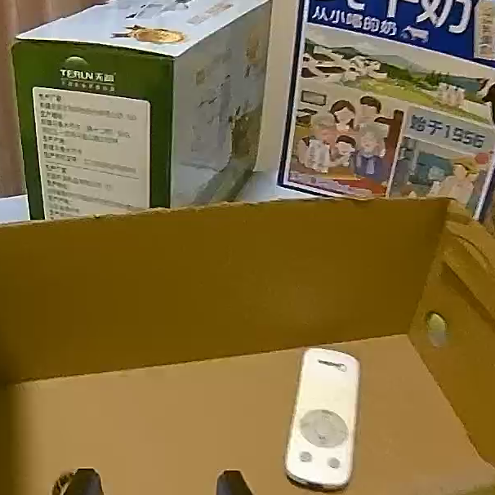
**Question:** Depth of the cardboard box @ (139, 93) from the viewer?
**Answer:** roughly 0.381 metres

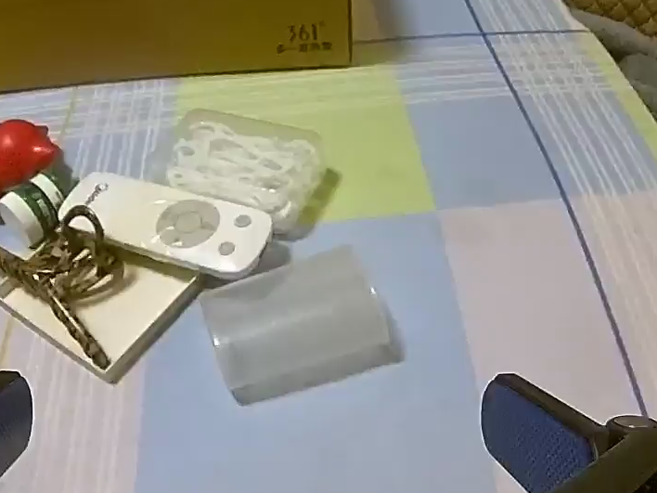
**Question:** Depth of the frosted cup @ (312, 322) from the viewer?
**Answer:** roughly 0.295 metres

